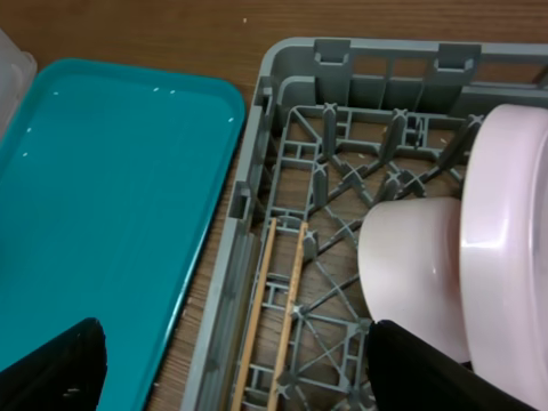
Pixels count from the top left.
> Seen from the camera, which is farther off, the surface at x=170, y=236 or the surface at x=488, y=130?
the surface at x=170, y=236
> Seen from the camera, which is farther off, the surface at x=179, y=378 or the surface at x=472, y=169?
the surface at x=179, y=378
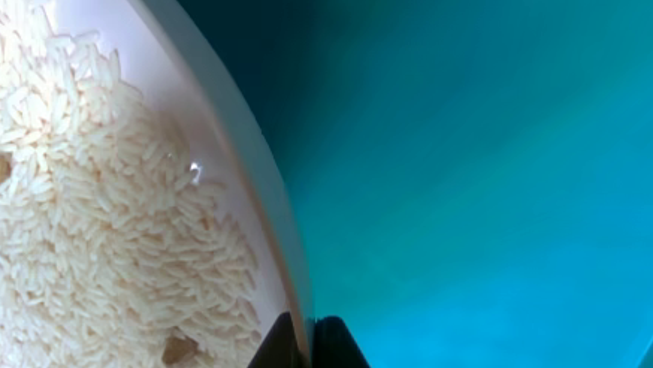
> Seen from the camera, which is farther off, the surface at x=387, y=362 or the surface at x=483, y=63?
the surface at x=387, y=362
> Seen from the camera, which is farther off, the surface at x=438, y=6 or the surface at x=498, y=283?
the surface at x=498, y=283
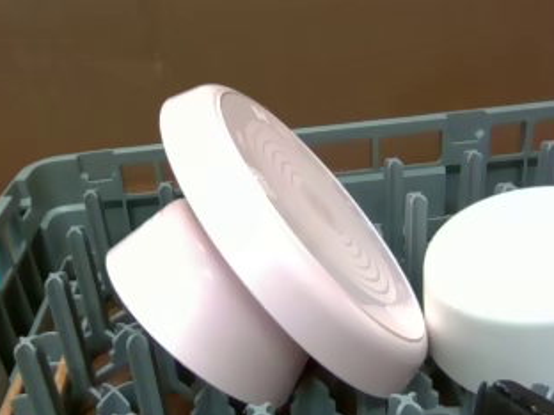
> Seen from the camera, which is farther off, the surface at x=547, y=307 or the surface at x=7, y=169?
the surface at x=7, y=169
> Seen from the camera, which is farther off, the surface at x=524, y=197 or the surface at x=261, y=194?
the surface at x=524, y=197
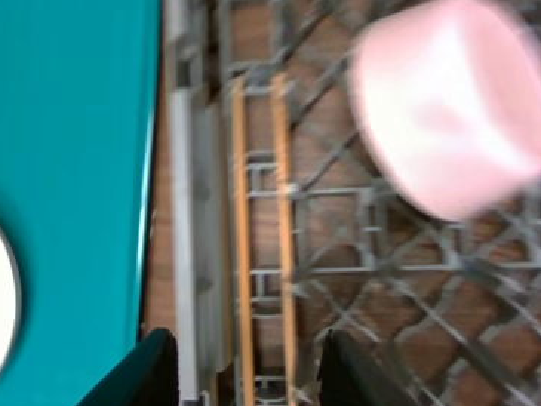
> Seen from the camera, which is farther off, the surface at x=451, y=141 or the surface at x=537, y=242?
the surface at x=537, y=242
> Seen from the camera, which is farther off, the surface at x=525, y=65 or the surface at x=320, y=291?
the surface at x=320, y=291
